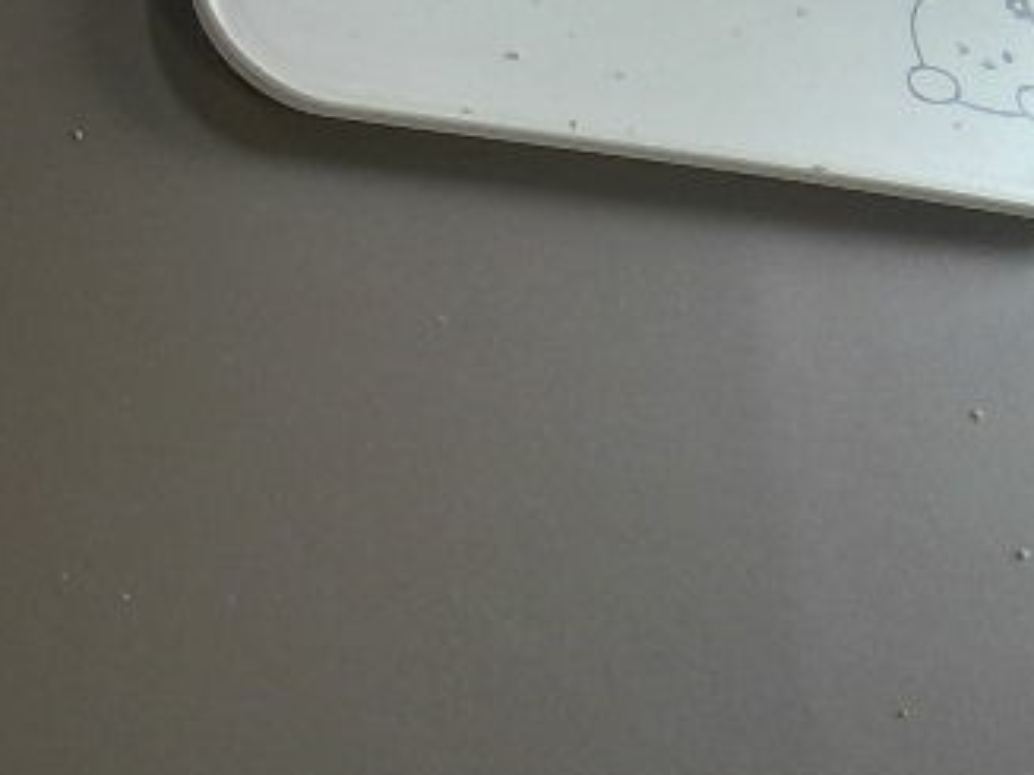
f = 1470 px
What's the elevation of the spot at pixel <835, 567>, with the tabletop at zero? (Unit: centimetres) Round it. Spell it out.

zero centimetres

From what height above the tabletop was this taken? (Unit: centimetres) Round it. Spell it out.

thirty centimetres

